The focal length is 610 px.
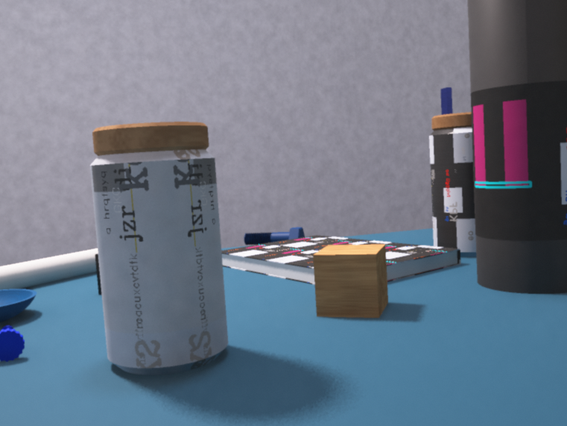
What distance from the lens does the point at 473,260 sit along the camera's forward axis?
1.987 feet

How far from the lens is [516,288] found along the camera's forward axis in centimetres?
45.9

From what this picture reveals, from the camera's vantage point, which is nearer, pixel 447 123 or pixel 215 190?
pixel 215 190

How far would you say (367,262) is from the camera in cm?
41.2

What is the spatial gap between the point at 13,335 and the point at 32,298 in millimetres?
113

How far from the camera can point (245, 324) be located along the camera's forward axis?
0.420 meters

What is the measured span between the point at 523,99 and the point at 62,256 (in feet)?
1.541

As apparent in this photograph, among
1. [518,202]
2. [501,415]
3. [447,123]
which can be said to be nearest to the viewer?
[501,415]

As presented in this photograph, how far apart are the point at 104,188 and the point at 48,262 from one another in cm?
33.8

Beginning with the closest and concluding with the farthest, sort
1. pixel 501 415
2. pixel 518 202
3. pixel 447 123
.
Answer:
pixel 501 415
pixel 518 202
pixel 447 123

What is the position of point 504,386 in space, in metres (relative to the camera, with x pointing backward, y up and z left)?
(-0.283, -0.081, -0.103)

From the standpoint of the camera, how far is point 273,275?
1.918 feet

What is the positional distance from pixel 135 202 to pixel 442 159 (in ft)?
1.296

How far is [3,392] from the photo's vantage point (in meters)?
0.316

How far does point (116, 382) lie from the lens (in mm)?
321

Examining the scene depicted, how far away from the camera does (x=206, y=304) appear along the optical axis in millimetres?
332

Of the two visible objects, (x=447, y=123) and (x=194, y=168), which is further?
(x=447, y=123)

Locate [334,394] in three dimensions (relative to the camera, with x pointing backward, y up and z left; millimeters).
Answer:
(-286, -85, -24)

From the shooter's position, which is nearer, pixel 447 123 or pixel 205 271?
pixel 205 271

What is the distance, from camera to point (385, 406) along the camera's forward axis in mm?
268

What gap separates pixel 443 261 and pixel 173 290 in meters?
0.330

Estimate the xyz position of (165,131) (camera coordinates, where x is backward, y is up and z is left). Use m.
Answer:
(-0.316, 0.042, 0.062)

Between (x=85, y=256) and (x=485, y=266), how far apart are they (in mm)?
412
